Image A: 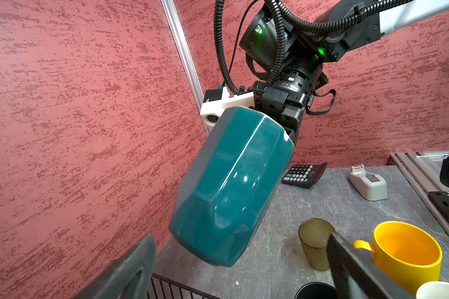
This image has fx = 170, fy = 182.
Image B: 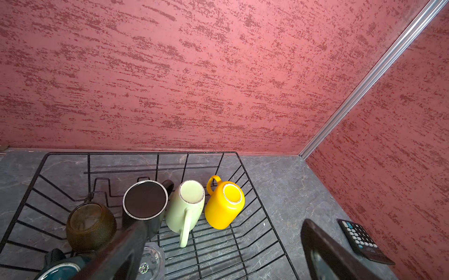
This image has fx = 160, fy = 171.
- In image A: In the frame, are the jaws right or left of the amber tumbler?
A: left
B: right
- A: left
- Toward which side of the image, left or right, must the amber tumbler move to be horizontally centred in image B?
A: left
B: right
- B: right
